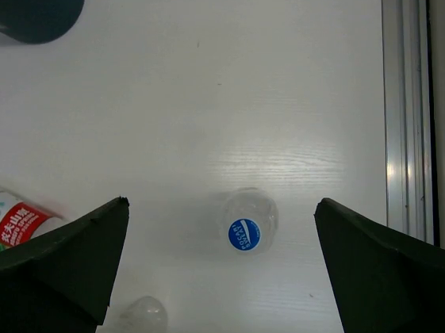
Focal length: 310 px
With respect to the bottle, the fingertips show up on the right side of the frame.
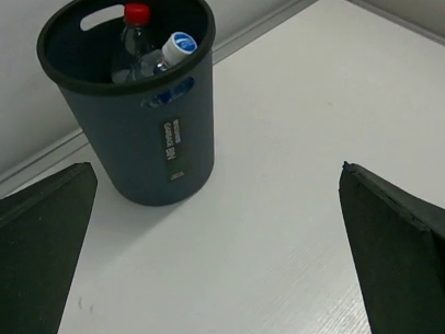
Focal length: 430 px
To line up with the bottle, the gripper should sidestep left.
